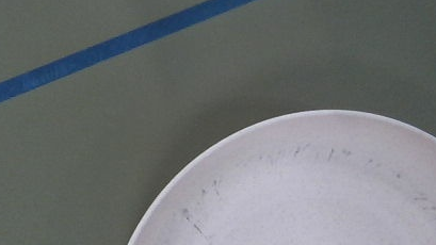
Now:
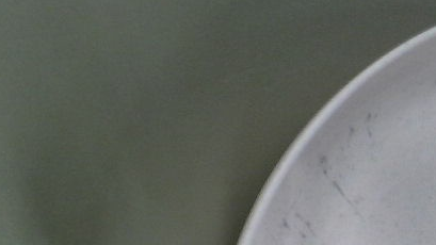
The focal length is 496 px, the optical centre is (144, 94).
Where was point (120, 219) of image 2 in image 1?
out of view
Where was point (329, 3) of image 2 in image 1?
[191, 108]
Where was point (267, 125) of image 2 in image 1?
[151, 189]
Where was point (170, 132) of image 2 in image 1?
[88, 196]
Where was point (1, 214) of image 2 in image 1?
out of view
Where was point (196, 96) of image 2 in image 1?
[105, 172]
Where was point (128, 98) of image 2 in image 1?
[61, 175]
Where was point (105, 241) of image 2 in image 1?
out of view
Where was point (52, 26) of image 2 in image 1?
[13, 133]
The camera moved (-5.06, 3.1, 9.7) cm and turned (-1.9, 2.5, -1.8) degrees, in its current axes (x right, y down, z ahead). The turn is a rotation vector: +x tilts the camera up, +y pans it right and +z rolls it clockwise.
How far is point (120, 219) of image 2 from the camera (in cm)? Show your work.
Same point in image 1: out of view, so can't triangulate
Depth ~ 16.1 cm
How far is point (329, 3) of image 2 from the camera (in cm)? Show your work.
Same point in image 1: (191, 108)
Lens distortion: small
Corrected for the turn = (191, 108) rotated by (1.9, -2.5, 1.8) degrees = (169, 93)
Parallax in x = 169 - 329 = -160 px
Pixels from centre = 169 - 144 = 25 px
Depth = (focal length * move right - pixels from centre * move ahead) / parallax = (496 * (-5.06) - 25 * 9.7) / (-160) = (-2509.76 - 242.5) / (-160) = -2752.26 / (-160) = 17.2 cm
